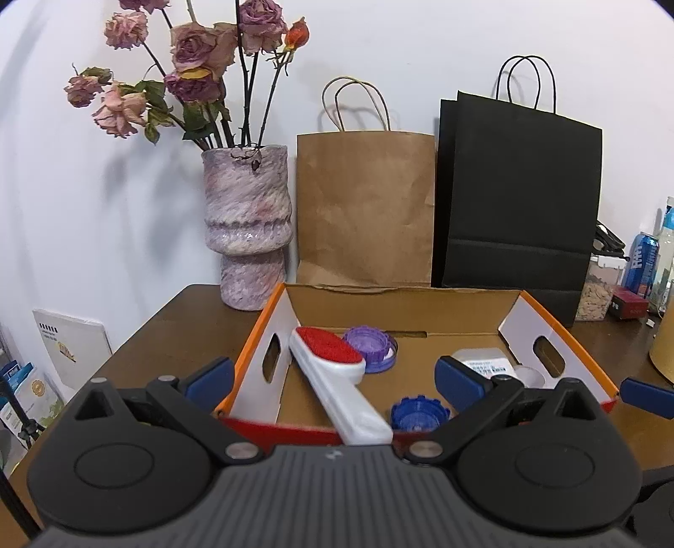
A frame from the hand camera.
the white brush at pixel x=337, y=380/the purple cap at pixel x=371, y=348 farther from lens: purple cap
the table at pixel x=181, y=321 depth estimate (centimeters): 42
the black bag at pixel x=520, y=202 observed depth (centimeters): 36
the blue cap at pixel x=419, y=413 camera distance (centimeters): 24
